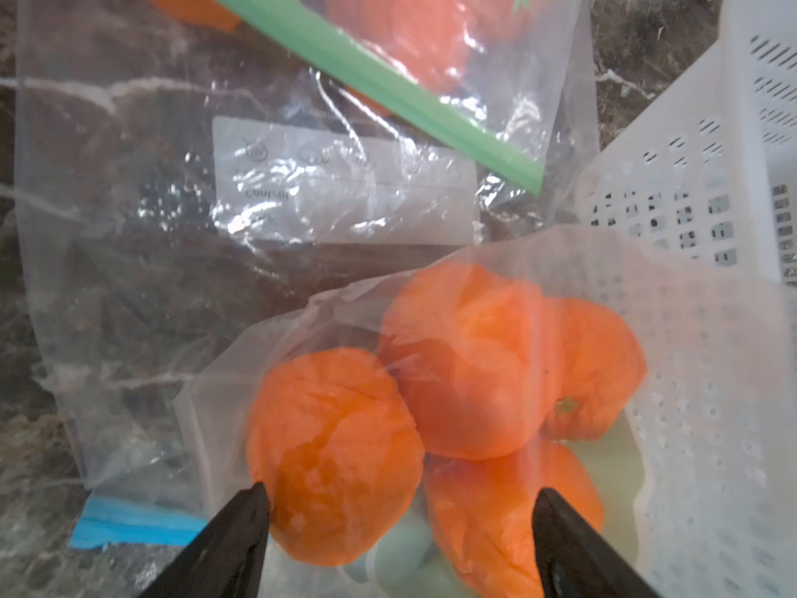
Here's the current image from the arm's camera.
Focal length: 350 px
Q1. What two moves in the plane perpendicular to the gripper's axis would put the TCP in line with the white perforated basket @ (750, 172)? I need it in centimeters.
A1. 12.9 centimeters right, 7.3 centimeters up

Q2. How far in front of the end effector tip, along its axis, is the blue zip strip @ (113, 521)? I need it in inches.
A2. 0.6 inches

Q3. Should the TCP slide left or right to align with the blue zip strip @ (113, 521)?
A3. left

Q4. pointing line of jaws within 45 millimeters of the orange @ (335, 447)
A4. yes

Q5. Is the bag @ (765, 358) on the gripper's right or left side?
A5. right

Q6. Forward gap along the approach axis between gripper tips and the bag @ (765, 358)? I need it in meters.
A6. 0.045 meters

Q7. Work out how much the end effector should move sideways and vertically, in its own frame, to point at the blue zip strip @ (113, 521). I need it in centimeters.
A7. 10.0 centimeters left, 3.0 centimeters down

